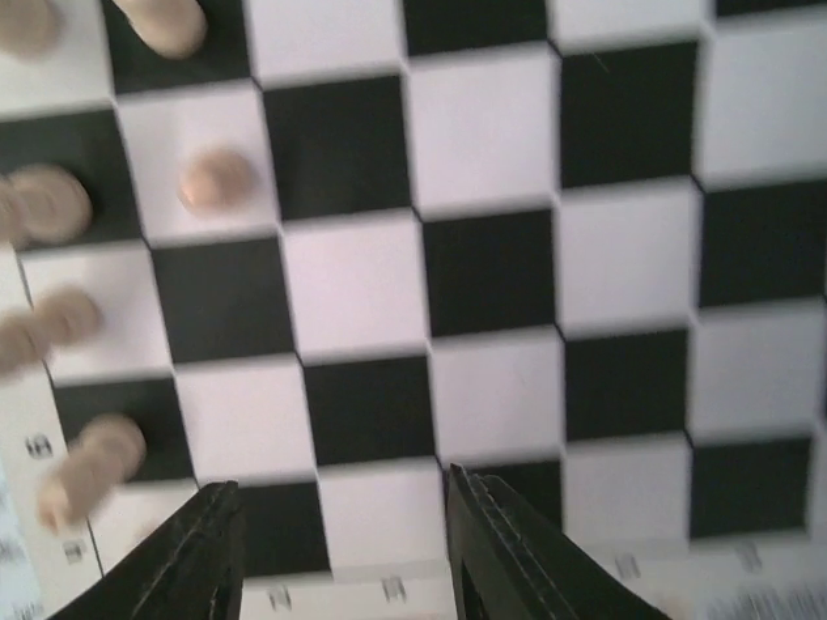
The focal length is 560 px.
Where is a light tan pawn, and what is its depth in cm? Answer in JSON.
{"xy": [101, 462], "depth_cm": 14.8}
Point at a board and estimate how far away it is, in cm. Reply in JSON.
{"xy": [541, 280], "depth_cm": 15.4}
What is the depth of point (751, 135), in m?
0.14
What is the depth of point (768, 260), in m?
0.15
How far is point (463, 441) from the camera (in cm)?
16.6
